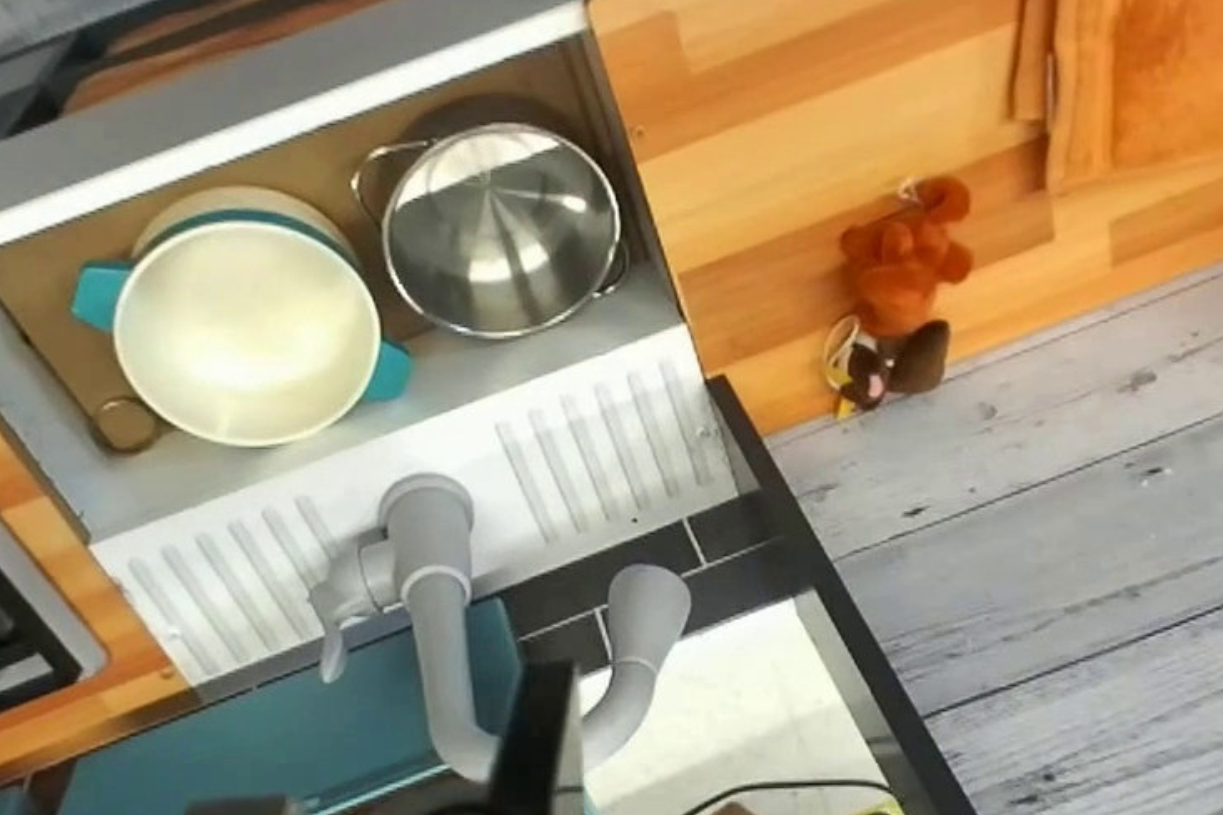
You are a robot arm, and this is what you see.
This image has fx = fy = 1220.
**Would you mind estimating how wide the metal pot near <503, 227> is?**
Roughly 12.4 centimetres.

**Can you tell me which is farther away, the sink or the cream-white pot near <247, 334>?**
The cream-white pot.

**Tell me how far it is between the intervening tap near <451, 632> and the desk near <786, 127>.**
Roughly 28.7 centimetres.

